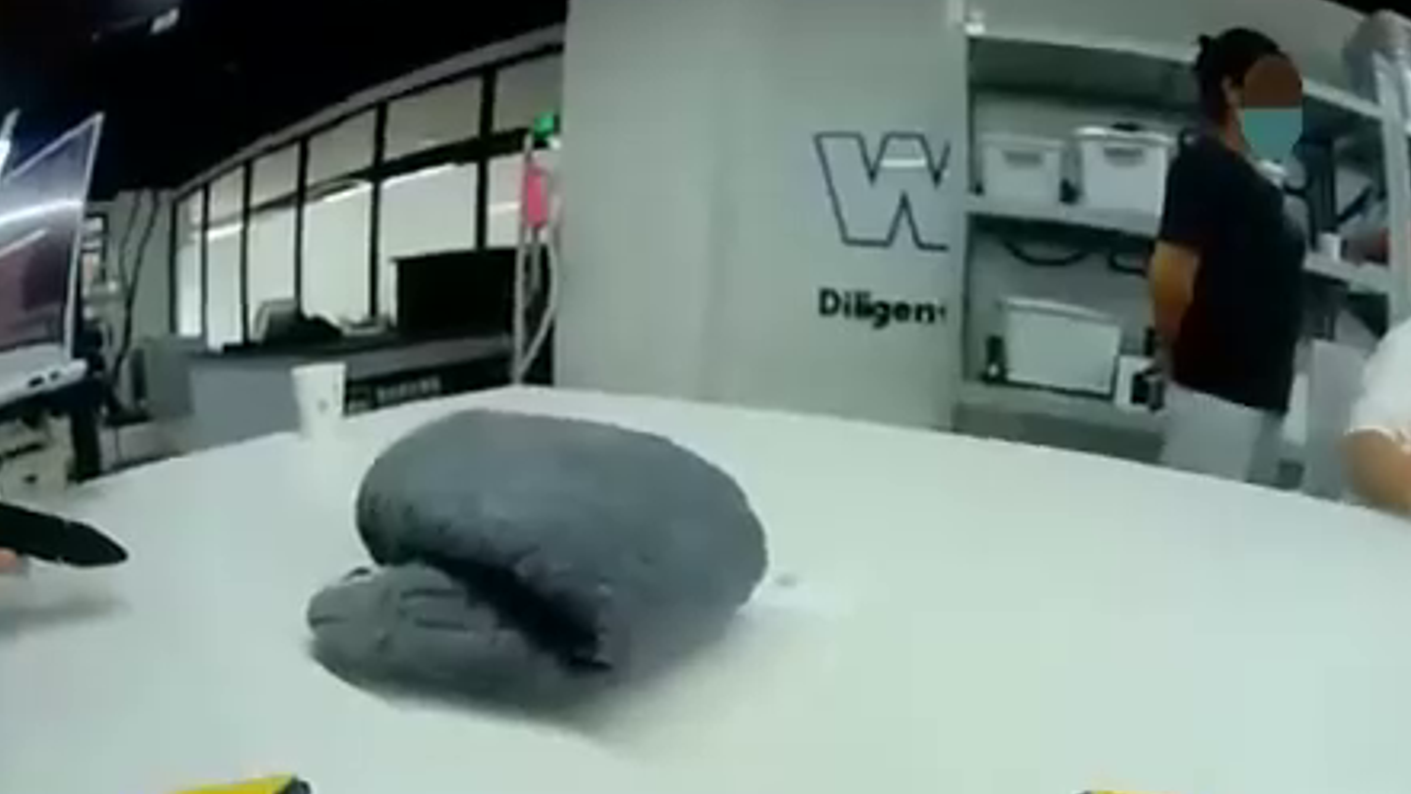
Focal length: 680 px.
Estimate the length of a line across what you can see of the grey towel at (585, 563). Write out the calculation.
Real size ≈ 19.0 cm
Endpoints: (364, 540), (755, 582)
Size in pixels = √((755 − 364)² + (582 − 540)²) = 393 px
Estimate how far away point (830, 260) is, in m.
2.478
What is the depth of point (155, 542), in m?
0.404
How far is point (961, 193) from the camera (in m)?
1.652
